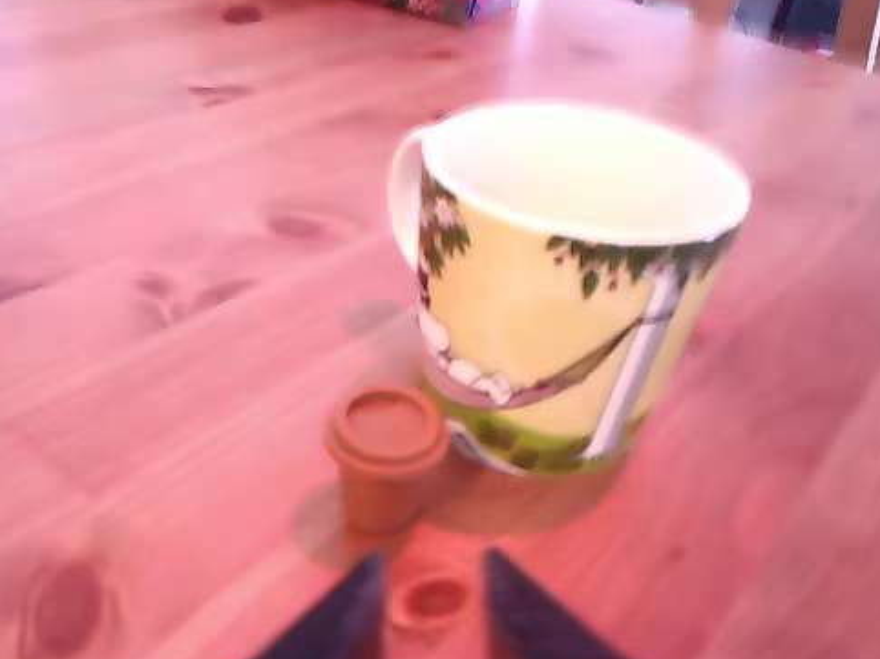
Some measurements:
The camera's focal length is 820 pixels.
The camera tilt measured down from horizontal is 35 deg.
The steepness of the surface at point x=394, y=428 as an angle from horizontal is 3 deg.
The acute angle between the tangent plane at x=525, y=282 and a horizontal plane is 87 deg.
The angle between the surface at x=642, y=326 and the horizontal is 86 deg.
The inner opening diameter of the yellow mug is 7.8 centimetres.
